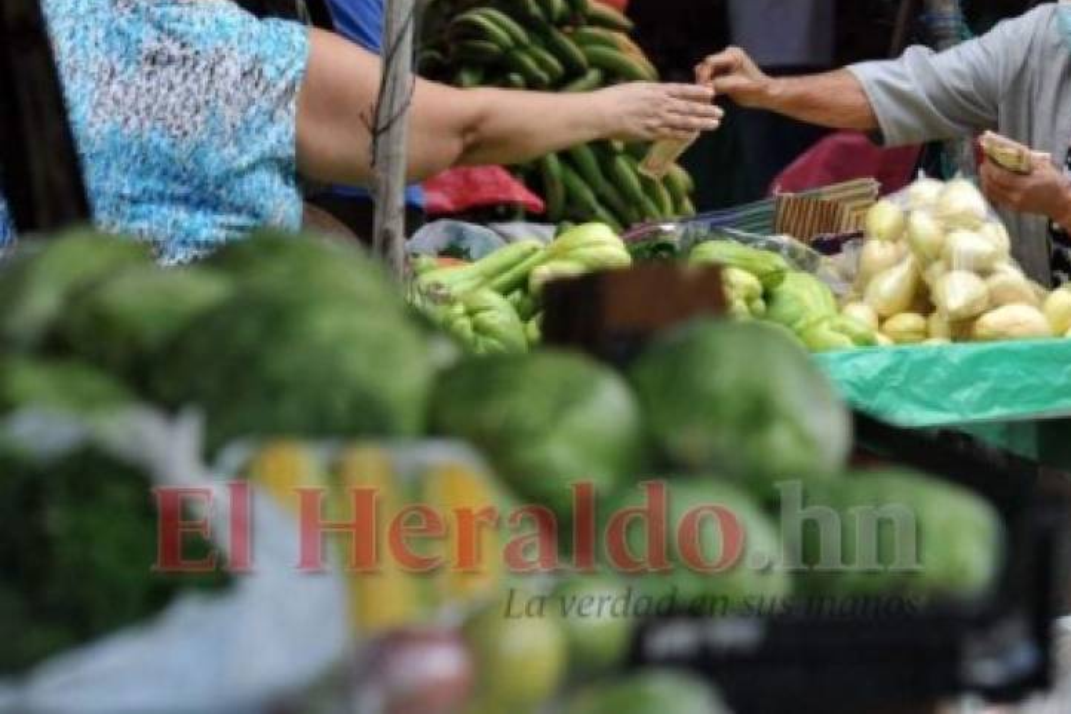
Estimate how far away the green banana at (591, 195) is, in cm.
1087.5
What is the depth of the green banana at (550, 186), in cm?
1085.2
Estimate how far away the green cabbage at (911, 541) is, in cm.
352.1
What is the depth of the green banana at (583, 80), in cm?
1110.9
